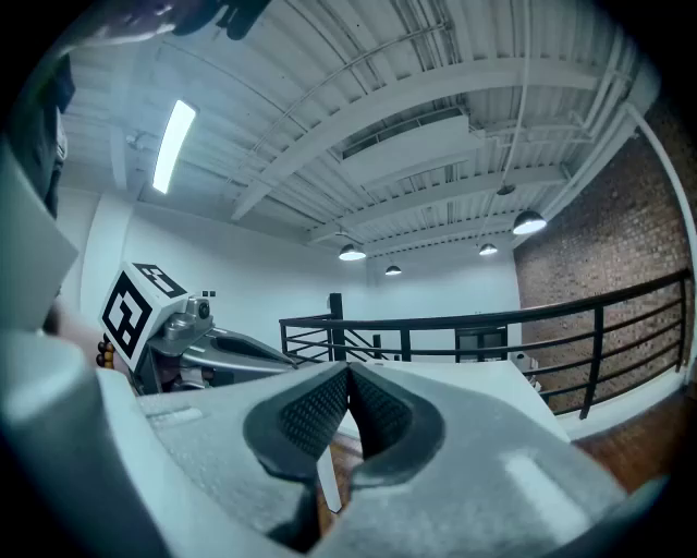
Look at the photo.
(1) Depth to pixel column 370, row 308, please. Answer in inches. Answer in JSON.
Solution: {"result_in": 258.9}
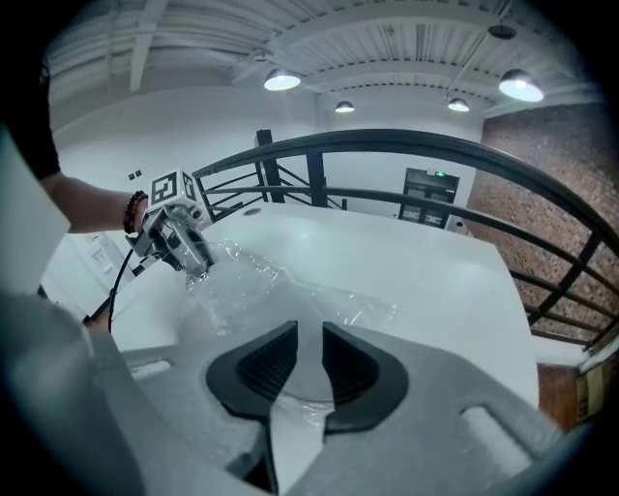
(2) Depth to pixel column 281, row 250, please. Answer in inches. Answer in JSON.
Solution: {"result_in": 11.3}
